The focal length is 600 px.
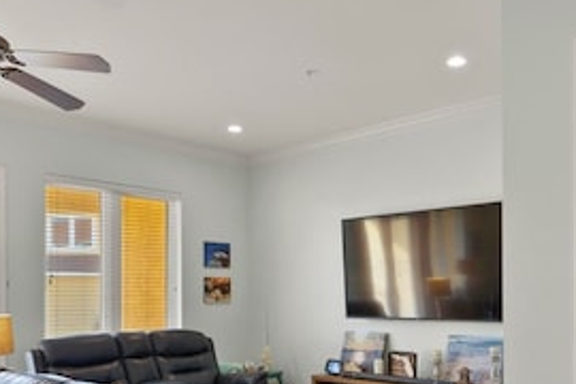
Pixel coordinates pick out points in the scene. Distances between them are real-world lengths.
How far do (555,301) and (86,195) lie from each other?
435 cm

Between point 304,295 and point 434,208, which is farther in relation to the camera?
point 304,295

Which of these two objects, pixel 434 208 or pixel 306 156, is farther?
pixel 306 156

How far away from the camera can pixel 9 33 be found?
12.6ft

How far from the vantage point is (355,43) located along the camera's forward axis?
3869mm

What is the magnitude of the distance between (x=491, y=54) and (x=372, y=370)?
2.82 meters

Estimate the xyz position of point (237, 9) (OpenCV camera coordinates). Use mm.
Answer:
(-247, -945, 3480)

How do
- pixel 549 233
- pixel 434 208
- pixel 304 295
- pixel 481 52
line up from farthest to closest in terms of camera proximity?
1. pixel 304 295
2. pixel 434 208
3. pixel 481 52
4. pixel 549 233

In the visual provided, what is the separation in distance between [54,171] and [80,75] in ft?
3.89

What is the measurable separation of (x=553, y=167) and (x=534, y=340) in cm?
75

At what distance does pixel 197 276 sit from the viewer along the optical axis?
6261 mm

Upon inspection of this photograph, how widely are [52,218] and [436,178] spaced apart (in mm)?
3297

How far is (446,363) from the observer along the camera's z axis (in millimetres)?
4779

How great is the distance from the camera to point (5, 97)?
16.6ft

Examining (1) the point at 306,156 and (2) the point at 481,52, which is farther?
(1) the point at 306,156

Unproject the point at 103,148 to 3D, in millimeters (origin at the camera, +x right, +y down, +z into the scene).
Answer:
(-1628, -346, 5765)

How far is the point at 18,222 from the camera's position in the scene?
5136 mm

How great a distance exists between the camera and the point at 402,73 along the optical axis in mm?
4335

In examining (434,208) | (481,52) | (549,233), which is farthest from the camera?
(434,208)

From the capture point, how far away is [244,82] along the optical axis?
4585 millimetres

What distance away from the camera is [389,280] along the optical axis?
531 cm

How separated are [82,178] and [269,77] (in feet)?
6.89

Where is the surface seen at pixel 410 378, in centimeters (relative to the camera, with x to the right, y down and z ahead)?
(105, 159, 487)
